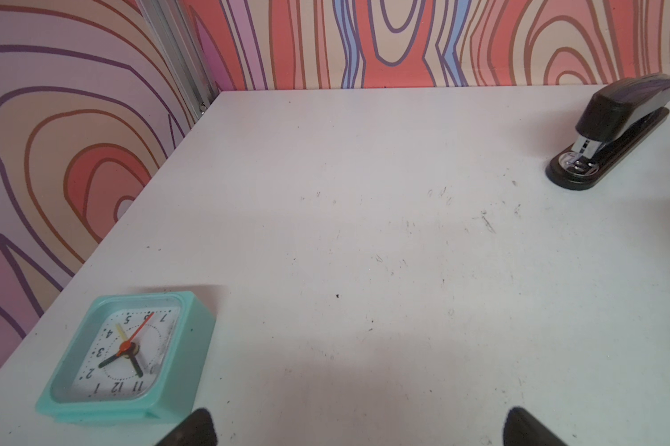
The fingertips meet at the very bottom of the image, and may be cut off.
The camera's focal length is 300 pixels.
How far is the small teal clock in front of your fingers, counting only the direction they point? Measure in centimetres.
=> 4.9 centimetres.
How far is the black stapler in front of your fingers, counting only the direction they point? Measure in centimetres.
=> 15.2 centimetres.
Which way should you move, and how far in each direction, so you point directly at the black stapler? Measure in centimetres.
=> Right 17.8 centimetres, up 7.9 centimetres.
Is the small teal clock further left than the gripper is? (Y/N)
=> Y.
